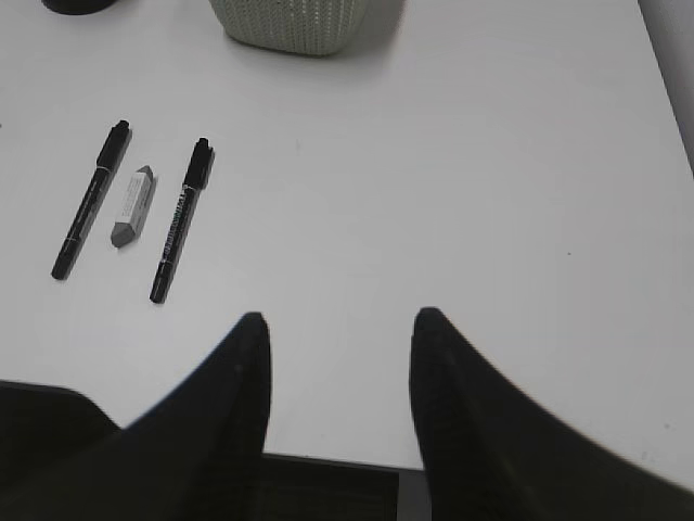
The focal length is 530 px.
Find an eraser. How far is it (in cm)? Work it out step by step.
Pixel: (136, 201)
Edge pixels: (121, 247), (147, 166)
Apparent span = √((147 - 121)² + (247 - 166)²) = 85 px
Actual span ≈ 6.2 cm
Depth = focal length · actual span / apparent span = 530 · 6.2 / 85 = 38.7 cm
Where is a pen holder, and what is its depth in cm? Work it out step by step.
Pixel: (315, 27)
Edge pixels: (225, 27), (357, 27)
Apparent span = 357 - 225 = 132 px
Actual span ≈ 11.7 cm
Depth = focal length · actual span / apparent span = 530 · 11.7 / 132 = 47.0 cm
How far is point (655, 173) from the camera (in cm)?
43.3
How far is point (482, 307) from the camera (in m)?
0.363
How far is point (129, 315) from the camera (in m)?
0.348
